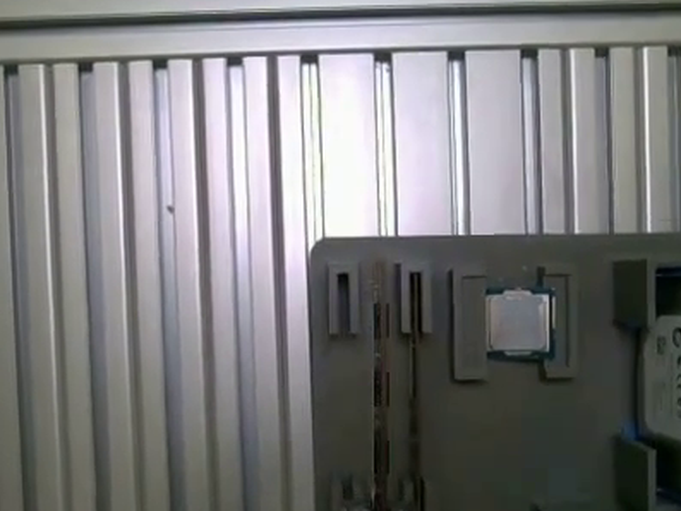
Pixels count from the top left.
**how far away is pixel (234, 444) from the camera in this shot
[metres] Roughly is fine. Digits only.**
0.35

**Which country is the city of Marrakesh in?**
Morocco

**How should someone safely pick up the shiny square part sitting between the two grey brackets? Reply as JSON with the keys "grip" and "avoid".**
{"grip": "hold it gently by its edges", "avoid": "touching the contacts underneath or building up static"}

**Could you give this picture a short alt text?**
Computer parts in a grey holder on ribbed metal

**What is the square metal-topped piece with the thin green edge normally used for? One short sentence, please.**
It is a computer processor, used to carry out a computer's instructions and calculations.

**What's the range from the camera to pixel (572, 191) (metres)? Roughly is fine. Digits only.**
0.37

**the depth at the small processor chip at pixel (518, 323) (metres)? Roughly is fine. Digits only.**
0.35

